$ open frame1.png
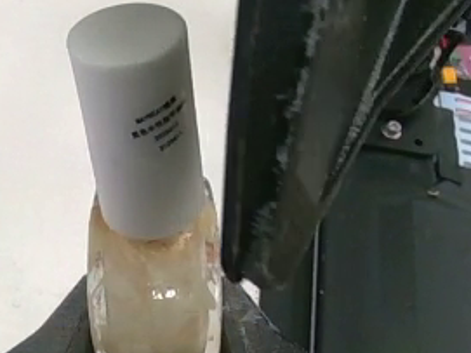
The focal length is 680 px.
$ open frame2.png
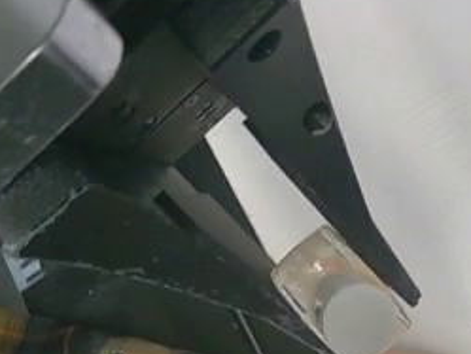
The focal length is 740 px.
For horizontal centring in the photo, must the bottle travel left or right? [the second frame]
Left
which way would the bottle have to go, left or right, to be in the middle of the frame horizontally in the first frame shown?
Right
